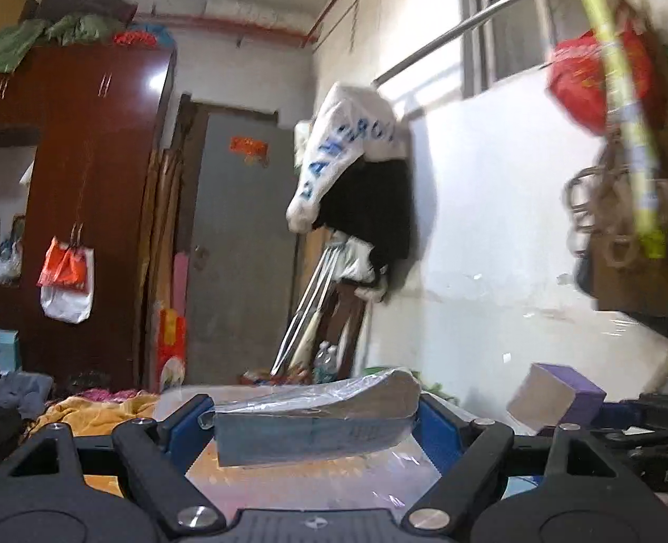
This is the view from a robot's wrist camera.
camera depth of the surface at (16, 311): 1.80 m
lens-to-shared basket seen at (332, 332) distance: No shared basket visible
est. distance the surface at (165, 314) to the flat plastic-wrapped packet seen at (312, 425): 2.50 m
pixel of the white wall: (497, 254)
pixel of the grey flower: Not in view
the surface at (228, 96) depth estimate: 2.79 m
